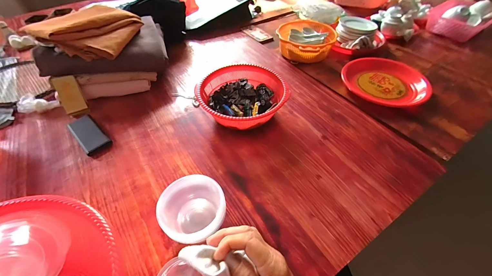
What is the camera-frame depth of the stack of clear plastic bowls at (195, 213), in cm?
43.1
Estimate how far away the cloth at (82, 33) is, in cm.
69.1
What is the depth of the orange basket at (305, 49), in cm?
86.8
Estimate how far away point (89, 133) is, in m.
0.617
